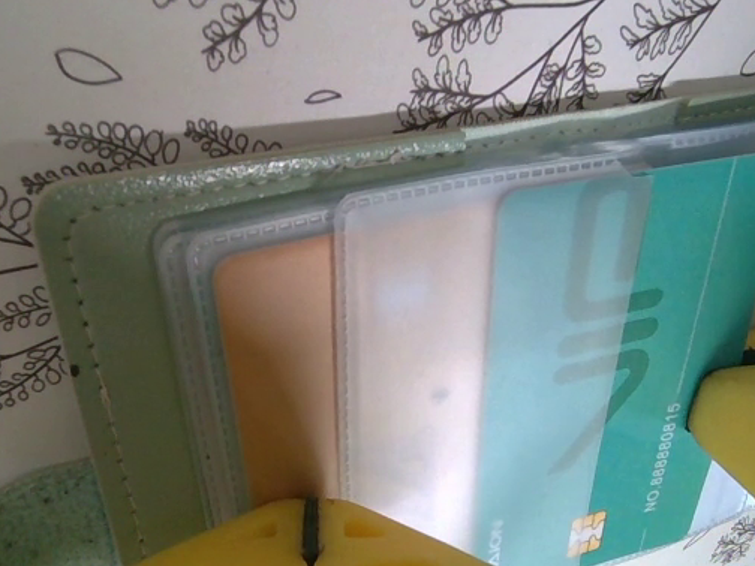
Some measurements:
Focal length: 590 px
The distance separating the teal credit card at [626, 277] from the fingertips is 6.6 cm.
